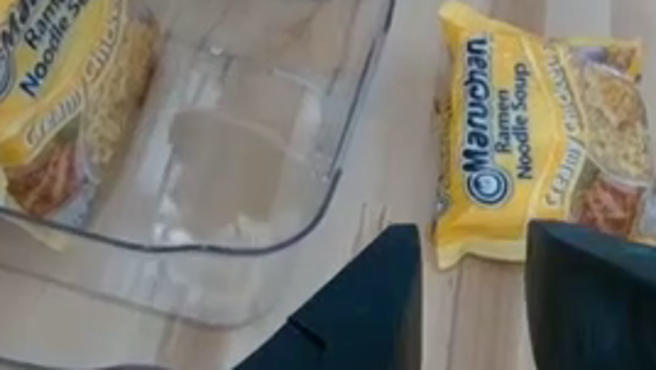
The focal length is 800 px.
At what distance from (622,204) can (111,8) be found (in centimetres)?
26.1

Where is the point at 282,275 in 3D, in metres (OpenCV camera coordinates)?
(-0.021, 0.042, 0.385)

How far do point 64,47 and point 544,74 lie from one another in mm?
241

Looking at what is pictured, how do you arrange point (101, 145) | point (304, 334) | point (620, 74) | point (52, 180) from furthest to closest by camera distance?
point (620, 74) → point (101, 145) → point (52, 180) → point (304, 334)

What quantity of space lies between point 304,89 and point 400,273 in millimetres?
358

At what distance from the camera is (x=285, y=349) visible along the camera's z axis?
71mm

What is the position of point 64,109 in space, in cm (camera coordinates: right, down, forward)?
(-10.9, -3.2, 34.0)

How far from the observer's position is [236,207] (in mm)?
399

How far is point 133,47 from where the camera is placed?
0.40 m

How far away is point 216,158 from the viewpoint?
41.1 cm

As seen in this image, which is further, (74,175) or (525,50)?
(525,50)

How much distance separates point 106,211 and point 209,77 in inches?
3.72

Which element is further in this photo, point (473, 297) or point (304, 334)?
point (473, 297)

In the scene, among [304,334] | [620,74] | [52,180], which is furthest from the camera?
[620,74]

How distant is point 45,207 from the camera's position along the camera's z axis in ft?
1.15

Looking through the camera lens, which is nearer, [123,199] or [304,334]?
[304,334]

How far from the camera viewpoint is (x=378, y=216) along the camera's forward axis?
40.7cm

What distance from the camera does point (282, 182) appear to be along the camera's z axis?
0.41 metres

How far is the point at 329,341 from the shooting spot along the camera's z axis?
7.2cm

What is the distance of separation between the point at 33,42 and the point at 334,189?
16.0 centimetres

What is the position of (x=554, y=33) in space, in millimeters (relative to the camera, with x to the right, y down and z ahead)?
(143, -96, 486)

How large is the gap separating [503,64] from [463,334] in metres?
0.14

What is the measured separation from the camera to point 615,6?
50.7 centimetres
